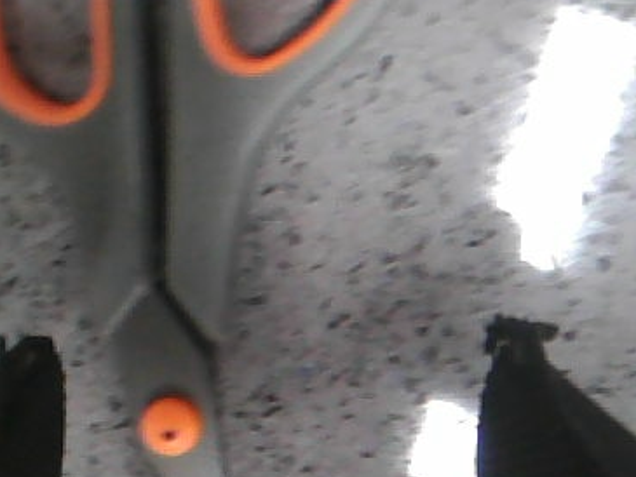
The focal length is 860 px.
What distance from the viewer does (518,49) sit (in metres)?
0.141

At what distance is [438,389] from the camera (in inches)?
5.99

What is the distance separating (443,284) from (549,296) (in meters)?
0.018

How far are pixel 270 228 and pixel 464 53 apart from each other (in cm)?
4.4

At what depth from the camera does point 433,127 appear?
144 mm

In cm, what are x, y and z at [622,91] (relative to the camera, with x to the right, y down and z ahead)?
(5.0, -2.4, 14.2)

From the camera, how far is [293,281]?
0.150 meters

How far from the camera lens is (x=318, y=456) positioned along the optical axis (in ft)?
0.509

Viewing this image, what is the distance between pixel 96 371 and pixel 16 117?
47mm

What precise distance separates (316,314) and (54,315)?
4.6 centimetres

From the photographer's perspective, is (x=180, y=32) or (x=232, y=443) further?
(x=232, y=443)

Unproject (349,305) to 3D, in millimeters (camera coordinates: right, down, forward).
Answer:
(5, 11, 150)

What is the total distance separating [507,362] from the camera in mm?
111

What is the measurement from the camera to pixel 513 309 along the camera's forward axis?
0.149 meters

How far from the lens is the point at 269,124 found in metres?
0.140

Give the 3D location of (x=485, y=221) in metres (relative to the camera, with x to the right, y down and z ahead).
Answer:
(0.028, -0.003, 0.147)

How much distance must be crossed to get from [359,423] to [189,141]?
0.189ft

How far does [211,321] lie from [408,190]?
4.0 cm

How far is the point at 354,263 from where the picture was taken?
0.488 ft
